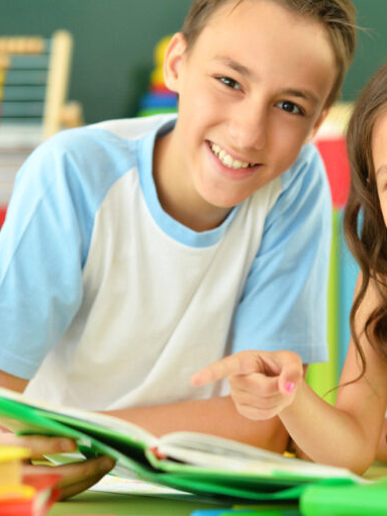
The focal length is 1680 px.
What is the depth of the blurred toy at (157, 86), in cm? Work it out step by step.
Endpoints: (163, 37), (163, 113)
Actual size ~ 16.6 cm
Size in pixels = 113 - 37 = 76 px
Depth = focal length * actual size / size in pixels = 1680 * 16.6 / 76 = 366.9 cm
